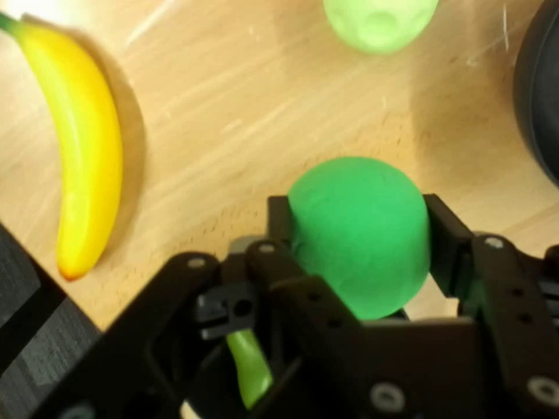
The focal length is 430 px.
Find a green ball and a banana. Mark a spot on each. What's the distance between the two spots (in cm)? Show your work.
Green ball: pixel (361, 224), depth ~ 14.1 cm
Banana: pixel (74, 85), depth ~ 26.7 cm
Offset in the image plane ~ 18.0 cm
Depth offset = 26.7 - 14.1 = 12.6 cm
Total distance = sqrt(offset in the image plane**2 + depth offset**2) = sqrt(18.0**2 + 12.6**2) = 22.0 cm
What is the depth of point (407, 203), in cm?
14.7
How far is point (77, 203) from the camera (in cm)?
28.8
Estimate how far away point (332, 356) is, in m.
0.07
